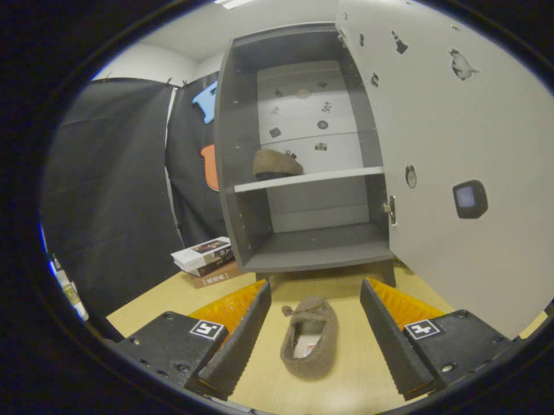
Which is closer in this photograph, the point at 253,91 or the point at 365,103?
the point at 365,103

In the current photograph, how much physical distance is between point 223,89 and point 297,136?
1.099 feet

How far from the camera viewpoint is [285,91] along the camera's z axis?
2.021 feet

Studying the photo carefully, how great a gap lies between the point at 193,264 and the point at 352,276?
1.648ft

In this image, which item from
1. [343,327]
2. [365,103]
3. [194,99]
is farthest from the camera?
[194,99]

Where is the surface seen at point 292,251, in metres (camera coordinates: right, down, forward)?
(0.039, 0.136, 0.495)

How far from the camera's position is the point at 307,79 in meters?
0.591

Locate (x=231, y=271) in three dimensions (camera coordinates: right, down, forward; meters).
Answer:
(-0.163, 0.242, 0.598)

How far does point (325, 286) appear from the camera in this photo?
0.440 m

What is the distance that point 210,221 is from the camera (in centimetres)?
100.4

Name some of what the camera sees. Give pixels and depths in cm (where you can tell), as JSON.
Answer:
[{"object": "wooden table", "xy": [169, 297], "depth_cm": 48.4}, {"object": "grey shoe cabinet", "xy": [298, 156]}, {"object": "dark square handle", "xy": [470, 199]}, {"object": "brown-grey felt shoe", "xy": [309, 336], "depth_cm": 25.7}]

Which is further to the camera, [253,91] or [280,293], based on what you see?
[253,91]

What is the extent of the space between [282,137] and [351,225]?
435 mm

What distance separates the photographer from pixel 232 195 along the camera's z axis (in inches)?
16.95

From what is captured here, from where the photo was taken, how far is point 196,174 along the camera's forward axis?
99.1 centimetres

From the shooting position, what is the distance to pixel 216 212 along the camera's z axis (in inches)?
39.37

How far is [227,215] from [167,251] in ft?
2.587

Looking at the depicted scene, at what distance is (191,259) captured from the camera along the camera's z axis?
57.3 centimetres
